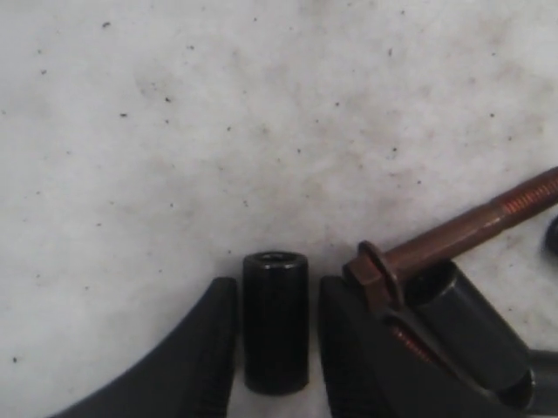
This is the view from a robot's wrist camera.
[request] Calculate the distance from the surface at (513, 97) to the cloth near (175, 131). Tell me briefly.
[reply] Straight line: 10.0 cm.
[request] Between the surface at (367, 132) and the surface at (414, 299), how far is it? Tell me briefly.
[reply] 4.9 cm
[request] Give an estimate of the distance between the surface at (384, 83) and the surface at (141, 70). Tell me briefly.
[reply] Estimated: 6.8 cm.
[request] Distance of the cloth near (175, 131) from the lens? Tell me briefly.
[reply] Maybe 11.8 cm.
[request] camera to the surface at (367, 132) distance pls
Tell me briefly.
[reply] It's roughly 12.5 cm from the lens.
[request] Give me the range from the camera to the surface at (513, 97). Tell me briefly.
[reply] Its depth is about 12.9 cm.
